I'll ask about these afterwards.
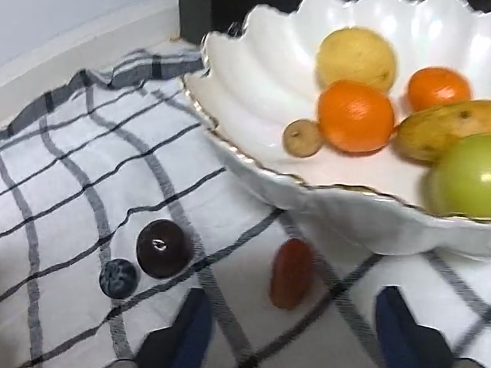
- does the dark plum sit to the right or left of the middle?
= left
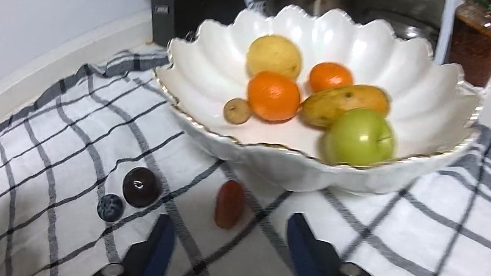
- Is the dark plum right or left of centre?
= left
